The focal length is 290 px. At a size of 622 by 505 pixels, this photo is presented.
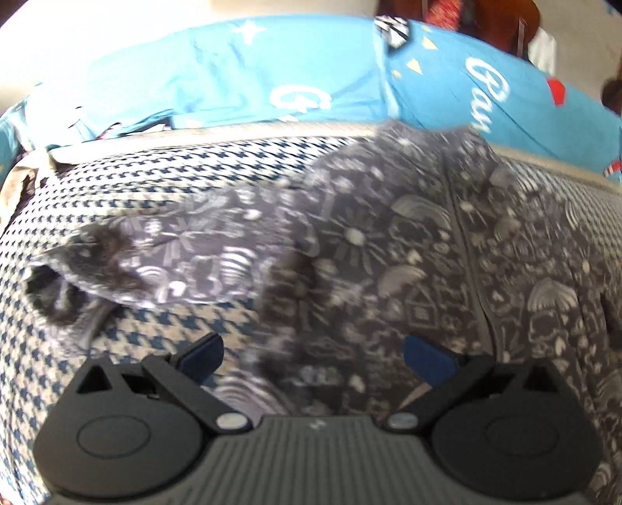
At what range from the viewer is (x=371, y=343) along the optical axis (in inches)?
7.67

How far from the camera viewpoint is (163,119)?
34.5 cm

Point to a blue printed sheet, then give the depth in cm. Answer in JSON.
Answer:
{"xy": [271, 85], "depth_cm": 34.0}

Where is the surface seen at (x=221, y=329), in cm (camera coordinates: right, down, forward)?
(-7.3, 4.7, 20.7)

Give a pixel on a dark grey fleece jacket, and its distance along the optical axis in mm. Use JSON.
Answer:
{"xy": [388, 264], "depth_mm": 233}

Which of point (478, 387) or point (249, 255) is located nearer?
point (478, 387)

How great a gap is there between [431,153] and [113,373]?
0.33 metres

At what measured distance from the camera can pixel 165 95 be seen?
13.02 inches

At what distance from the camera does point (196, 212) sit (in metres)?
0.25

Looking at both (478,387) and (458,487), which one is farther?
(478,387)

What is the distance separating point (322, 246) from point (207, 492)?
18.9 cm

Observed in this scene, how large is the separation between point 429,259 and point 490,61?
0.36 meters

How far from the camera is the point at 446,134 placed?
0.32 metres

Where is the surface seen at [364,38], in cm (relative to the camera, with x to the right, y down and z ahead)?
(6.5, -31.2, 30.0)

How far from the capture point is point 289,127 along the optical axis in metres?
0.36

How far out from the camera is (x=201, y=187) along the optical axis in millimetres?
297

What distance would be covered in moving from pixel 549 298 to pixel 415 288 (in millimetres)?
134

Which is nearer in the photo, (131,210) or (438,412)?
(438,412)

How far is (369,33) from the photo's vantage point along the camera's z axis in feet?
0.97
